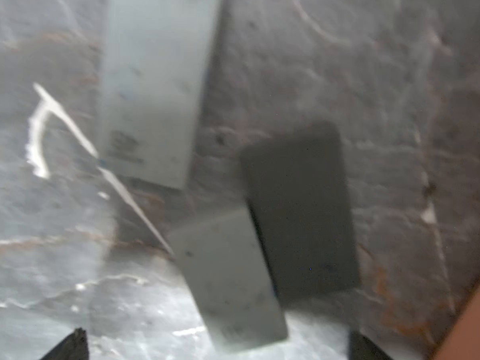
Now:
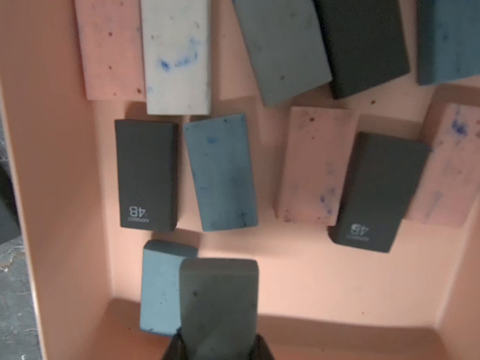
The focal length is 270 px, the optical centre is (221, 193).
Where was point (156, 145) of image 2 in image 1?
moved
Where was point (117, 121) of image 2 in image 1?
moved
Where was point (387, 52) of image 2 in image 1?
moved
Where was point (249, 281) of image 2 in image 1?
moved
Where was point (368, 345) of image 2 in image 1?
out of view
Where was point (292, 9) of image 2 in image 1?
moved
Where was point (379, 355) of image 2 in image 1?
out of view
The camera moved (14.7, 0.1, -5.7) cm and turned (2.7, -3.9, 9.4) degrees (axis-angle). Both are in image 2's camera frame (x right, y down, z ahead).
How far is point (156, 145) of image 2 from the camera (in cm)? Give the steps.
Match in image 1: it moved, so can't triangulate
Estimated depth ≈ 11.3 cm
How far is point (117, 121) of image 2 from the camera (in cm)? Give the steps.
Match in image 1: it moved, so can't triangulate
Estimated depth ≈ 11.2 cm
